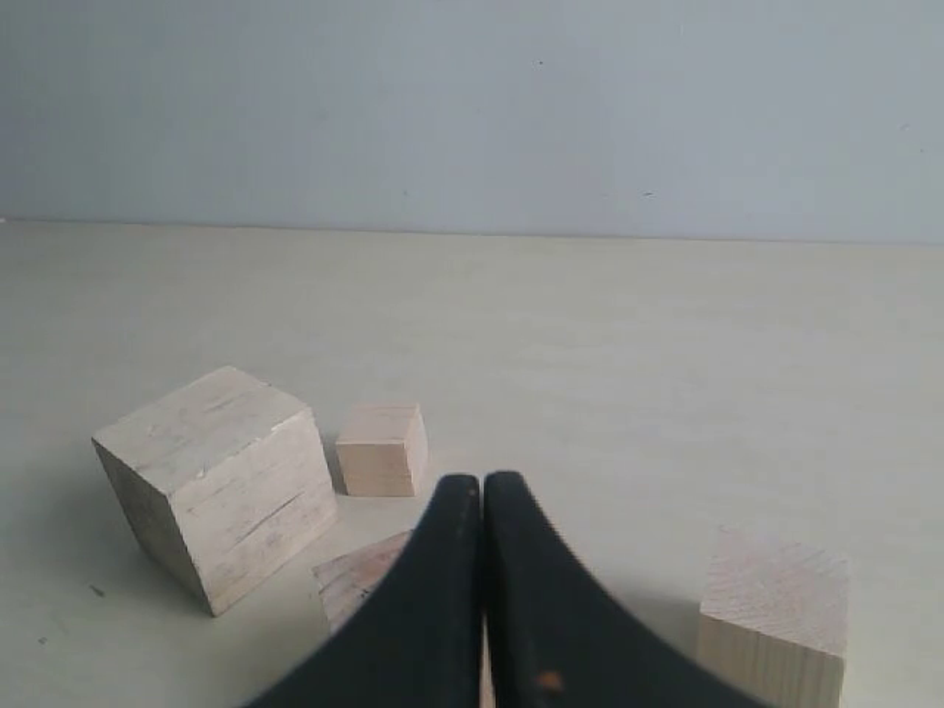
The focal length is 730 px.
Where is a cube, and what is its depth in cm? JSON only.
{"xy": [217, 468], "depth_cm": 34.0}
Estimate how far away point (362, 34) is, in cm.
68.9
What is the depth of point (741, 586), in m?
0.265
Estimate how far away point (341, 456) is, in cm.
40.7
